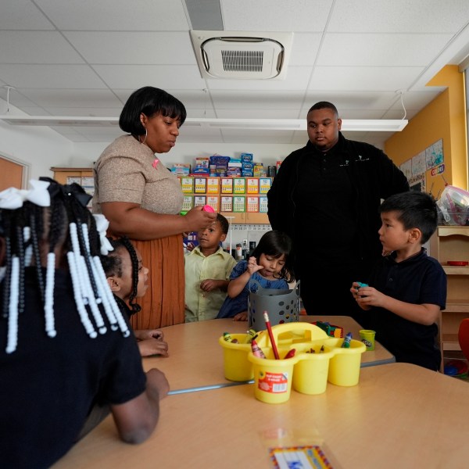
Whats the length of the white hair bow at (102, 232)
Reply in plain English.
The longest visible dimension of the white hair bow at (102, 232) is 0.09 meters.
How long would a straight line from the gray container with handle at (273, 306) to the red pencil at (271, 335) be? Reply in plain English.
A straight line from the gray container with handle at (273, 306) to the red pencil at (271, 335) would be 0.42 meters long.
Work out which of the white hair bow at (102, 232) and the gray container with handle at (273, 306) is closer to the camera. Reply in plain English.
Of the white hair bow at (102, 232) and the gray container with handle at (273, 306), the one in front from the camera's view is the white hair bow.
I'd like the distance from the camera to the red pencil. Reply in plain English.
The red pencil has a depth from the camera of 1.34 meters.
